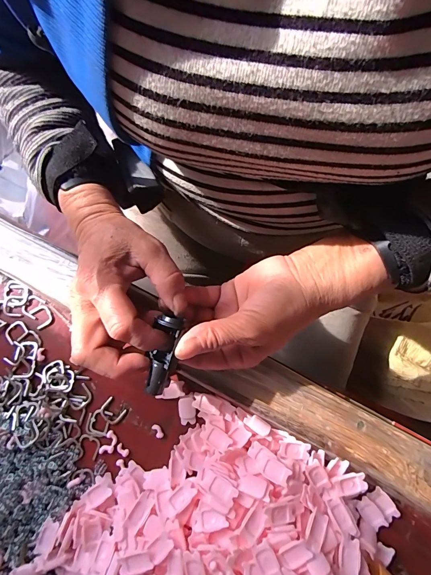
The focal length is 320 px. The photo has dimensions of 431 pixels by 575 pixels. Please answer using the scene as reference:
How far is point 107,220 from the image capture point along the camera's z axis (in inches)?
9.32

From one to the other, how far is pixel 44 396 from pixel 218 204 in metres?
0.218

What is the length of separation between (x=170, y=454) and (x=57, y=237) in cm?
62.5

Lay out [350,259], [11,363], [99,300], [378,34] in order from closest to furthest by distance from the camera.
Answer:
[378,34], [99,300], [350,259], [11,363]

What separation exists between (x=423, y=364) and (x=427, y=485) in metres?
0.237

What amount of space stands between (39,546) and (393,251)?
0.333m

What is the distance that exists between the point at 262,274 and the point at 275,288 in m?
0.024

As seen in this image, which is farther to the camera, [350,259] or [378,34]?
[350,259]

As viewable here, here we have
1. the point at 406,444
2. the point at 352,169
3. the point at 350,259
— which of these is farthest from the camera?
the point at 406,444

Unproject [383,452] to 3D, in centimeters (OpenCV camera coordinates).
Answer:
(12.7, 12.5, 24.2)

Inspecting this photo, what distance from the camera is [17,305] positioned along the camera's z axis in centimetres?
28.9

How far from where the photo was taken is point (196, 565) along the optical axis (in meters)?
0.216

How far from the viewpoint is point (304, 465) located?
242mm

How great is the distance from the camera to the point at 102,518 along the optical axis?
245mm

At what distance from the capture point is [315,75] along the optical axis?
0.136 meters

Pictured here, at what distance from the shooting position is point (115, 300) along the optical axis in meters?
0.199

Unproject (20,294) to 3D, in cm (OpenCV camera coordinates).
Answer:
(-17.6, 0.6, 29.0)

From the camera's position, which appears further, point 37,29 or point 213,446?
point 213,446

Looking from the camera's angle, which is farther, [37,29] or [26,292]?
[26,292]

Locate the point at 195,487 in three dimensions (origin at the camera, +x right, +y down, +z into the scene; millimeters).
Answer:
(-15, 151, 241)

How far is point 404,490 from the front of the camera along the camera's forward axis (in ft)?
0.777

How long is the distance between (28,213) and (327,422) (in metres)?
0.725

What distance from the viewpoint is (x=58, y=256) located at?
0.283 meters
